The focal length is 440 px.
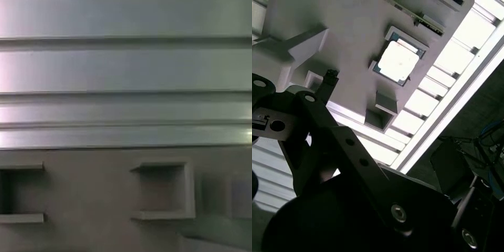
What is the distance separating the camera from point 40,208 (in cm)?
29.9

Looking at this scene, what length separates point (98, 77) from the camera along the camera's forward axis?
32.9 centimetres

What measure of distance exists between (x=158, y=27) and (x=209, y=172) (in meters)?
0.112

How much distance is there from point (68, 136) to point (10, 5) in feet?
0.346

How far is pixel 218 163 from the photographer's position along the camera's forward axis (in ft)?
1.080

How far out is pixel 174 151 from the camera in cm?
32.6

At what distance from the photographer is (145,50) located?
33.9 cm

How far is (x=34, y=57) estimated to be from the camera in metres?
0.323

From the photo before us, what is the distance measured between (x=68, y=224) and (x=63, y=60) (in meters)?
0.119

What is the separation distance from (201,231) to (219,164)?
0.162 ft

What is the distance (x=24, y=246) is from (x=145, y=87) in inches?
5.70

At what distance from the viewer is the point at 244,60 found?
1.150ft

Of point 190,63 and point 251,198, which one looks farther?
point 190,63

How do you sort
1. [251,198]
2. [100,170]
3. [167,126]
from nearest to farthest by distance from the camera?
[251,198] → [100,170] → [167,126]

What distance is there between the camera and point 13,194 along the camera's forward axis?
0.977ft

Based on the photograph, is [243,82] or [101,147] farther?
[243,82]

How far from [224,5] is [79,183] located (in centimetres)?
17.1

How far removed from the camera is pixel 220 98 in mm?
343

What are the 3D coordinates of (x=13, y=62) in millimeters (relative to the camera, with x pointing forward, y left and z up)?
(319, 81, 46)

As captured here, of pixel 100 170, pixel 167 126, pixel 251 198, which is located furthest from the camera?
pixel 167 126

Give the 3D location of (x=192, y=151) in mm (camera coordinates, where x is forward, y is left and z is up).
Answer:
(328, -47, -19)

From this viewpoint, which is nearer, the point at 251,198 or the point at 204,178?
the point at 251,198

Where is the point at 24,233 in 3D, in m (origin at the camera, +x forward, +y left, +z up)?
(0.294, 0.069, -0.074)
